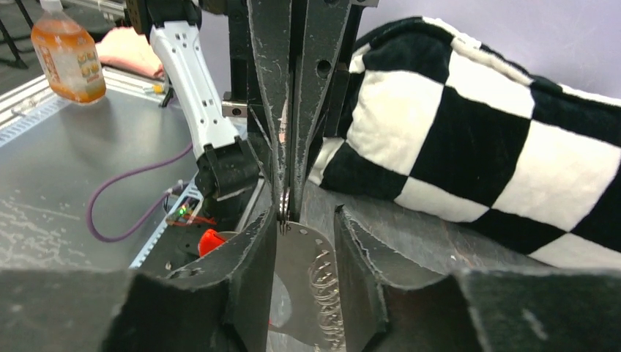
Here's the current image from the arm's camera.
the spot at pixel (143, 262) further than 0.3 m from cam
Format: JSON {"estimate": true}
the spot at pixel (544, 178) further than 0.2 m from cam
Format: JSON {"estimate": true}
the spot at pixel (357, 56) further than 1 m from cam
Format: JSON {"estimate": false}
the spot at pixel (256, 109) further than 0.1 m from cam
Format: JSON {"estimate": true}
the spot at pixel (390, 292) further than 0.028 m from cam
Format: JSON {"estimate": true}
the spot at pixel (253, 130) further than 0.46 m from cam
Format: JSON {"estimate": false}
What's the camera's distance to the spot at pixel (158, 262)? (Unit: m) Format: JSON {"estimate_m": 0.464}
